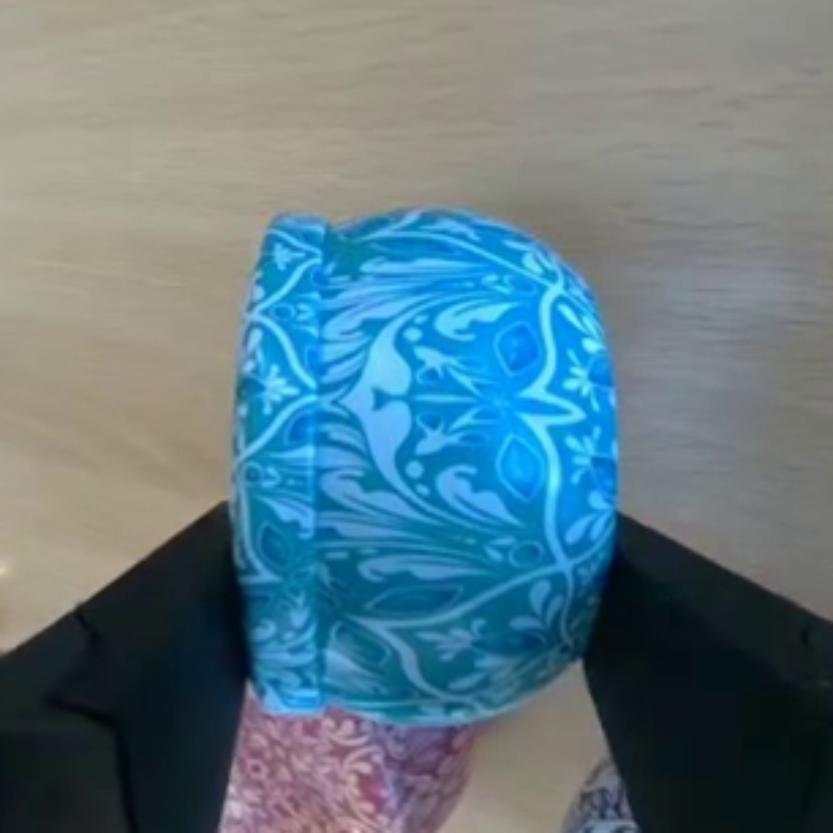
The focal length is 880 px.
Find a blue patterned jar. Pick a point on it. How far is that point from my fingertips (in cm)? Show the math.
Where the fingertips would meet: pixel (424, 540), depth ≈ 10.9 cm
Blue patterned jar: pixel (426, 453), depth ≈ 8.5 cm
Forward = object depth - fingertip depth = 8.5 - 10.9 = -2.4 cm
Right of the fingertips ≈ -0.2 cm
Down from the fingertips ≈ -1.2 cm
Straight-line distance = sqrt(forward^2 + right^2 + down^2) = sqrt((-2.4)^2 + (-0.2)^2 + (-1.2)^2) = 2.7 cm
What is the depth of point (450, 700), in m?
0.09
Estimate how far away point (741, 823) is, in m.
0.07
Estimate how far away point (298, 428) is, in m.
0.09
